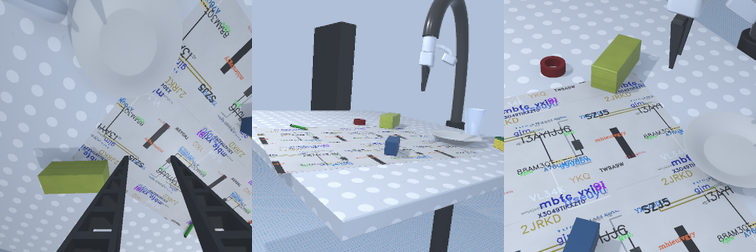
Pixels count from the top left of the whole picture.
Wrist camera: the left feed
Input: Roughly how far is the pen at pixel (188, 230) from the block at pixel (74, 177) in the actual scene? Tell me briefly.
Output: roughly 38.4 centimetres
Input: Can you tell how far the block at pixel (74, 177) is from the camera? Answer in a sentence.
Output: The block at pixel (74, 177) sits about 26.7 centimetres away.
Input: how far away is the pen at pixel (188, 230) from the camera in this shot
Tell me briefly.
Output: Roughly 36.7 centimetres from the viewpoint.
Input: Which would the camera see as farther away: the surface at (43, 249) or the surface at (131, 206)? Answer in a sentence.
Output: The surface at (43, 249) is deeper.
